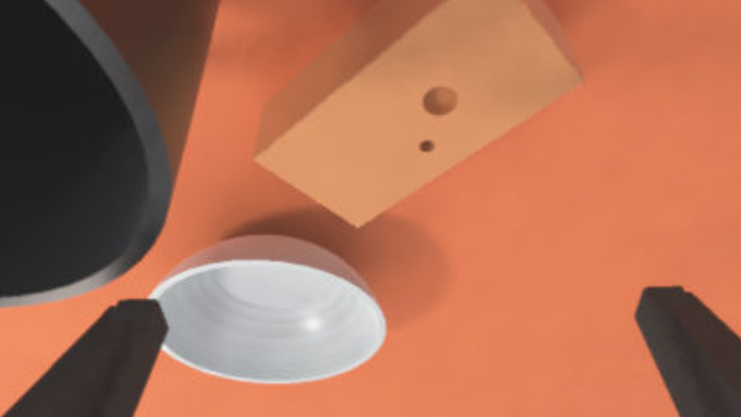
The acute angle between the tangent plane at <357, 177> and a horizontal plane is 0 deg.
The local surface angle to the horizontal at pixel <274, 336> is 50 deg.
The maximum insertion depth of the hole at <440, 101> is 0.005 meters.
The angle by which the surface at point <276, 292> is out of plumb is 90 deg.
